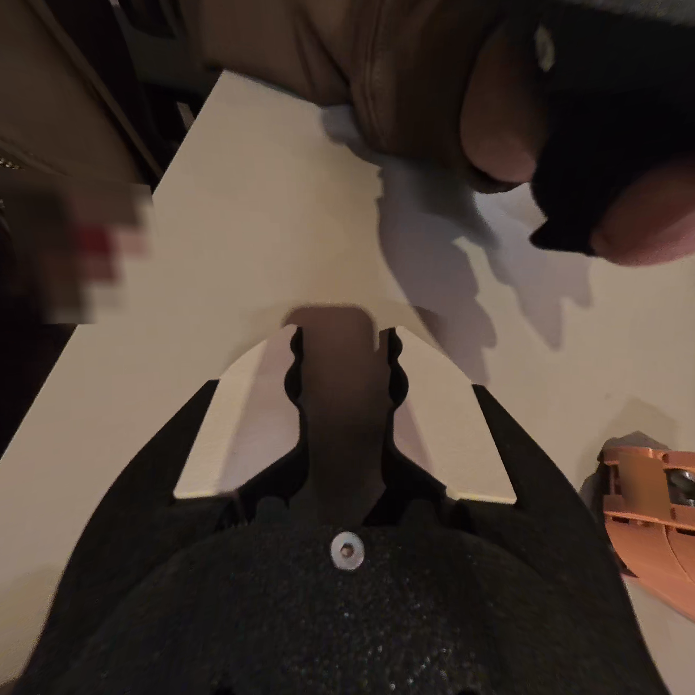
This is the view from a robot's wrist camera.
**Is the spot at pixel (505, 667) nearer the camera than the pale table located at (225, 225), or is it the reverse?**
the spot at pixel (505, 667)

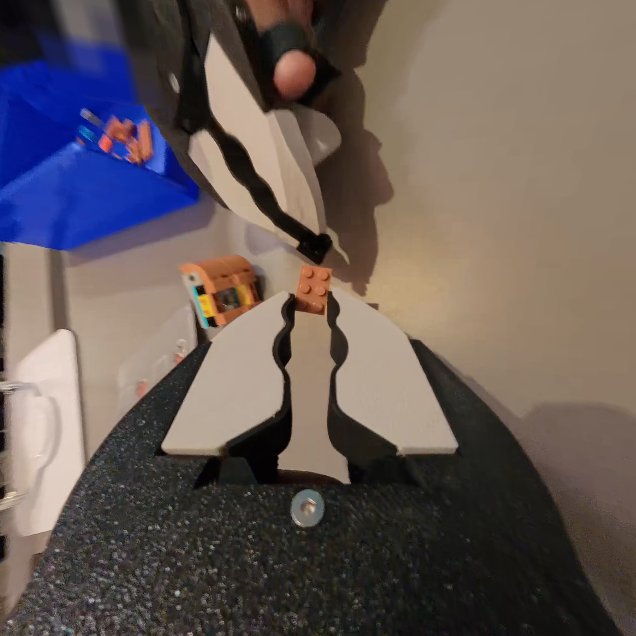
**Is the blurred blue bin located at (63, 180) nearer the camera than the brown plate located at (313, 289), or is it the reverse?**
the brown plate

